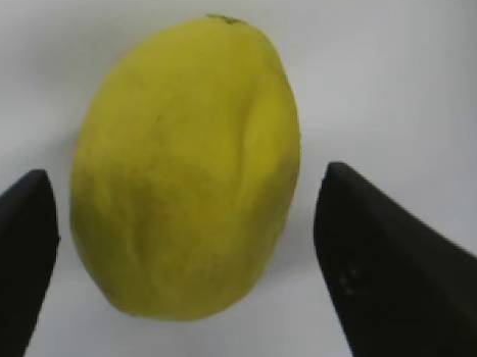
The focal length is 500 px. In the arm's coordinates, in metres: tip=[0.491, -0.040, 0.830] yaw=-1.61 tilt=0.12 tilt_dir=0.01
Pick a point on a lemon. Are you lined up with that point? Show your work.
Lemon: at (187, 169)
Where the gripper would land: (189, 210)
Offset right in the image ≈ -0.001 m
Offset up in the image ≈ 0.016 m
Image right, in the arm's axes = (cos(yaw), sin(yaw)) = (cos(-1.61), sin(-1.61)) = (-0.039, -0.999)
Image up, in the arm's axes = (-sin(yaw), cos(yaw)) = (0.999, -0.039)
Move = offset right × image right + offset up × image up = -0.001 × (-0.039, -0.999) + 0.016 × (0.999, -0.039) = (0.016, 0.000) m
New position = tip + move = (0.491, -0.040) + (0.016, 0.000) = (0.507, -0.040) m
Distance to move = √(0.016² + 0.000²) = 0.016 m
Lined up (within 0.02 m)? 0.016 < 0.02, so yes
